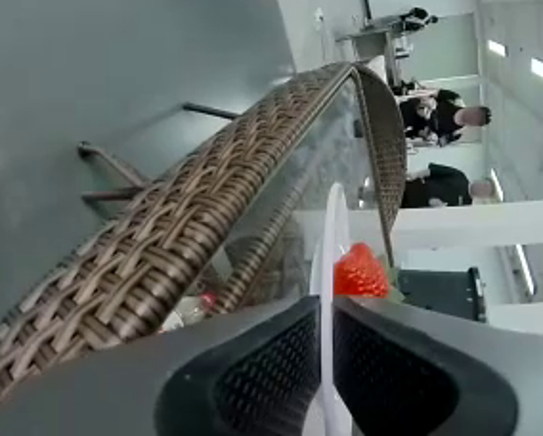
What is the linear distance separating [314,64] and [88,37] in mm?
2203

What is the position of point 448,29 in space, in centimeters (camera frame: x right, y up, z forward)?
(335.6, 355.5, 409.7)

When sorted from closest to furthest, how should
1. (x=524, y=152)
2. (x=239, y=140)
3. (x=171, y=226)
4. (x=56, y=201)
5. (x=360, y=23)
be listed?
1. (x=171, y=226)
2. (x=239, y=140)
3. (x=56, y=201)
4. (x=524, y=152)
5. (x=360, y=23)

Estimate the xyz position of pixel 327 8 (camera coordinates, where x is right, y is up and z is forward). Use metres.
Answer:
(0.581, 2.365, 2.677)

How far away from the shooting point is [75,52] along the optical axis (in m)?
0.564

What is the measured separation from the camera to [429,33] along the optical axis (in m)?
4.287

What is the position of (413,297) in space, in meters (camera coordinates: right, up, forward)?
(0.814, -0.495, 1.579)

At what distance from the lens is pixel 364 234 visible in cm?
36.1

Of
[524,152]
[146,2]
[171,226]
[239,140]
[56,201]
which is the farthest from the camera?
[524,152]

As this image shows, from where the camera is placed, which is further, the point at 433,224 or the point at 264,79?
the point at 433,224

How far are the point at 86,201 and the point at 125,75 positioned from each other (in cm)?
34.1

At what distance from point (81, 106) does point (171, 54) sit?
1.120 ft

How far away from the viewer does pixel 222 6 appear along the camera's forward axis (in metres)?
0.957

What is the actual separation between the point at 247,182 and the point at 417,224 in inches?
75.96

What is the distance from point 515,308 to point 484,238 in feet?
2.958

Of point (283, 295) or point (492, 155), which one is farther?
point (492, 155)

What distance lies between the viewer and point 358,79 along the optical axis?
31.6 cm

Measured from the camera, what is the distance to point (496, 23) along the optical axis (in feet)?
10.625

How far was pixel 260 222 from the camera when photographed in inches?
6.44

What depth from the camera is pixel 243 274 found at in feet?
0.488

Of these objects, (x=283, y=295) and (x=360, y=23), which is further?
(x=360, y=23)

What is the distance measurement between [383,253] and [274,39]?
130.4 centimetres

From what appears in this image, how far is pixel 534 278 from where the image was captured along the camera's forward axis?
327.3 centimetres
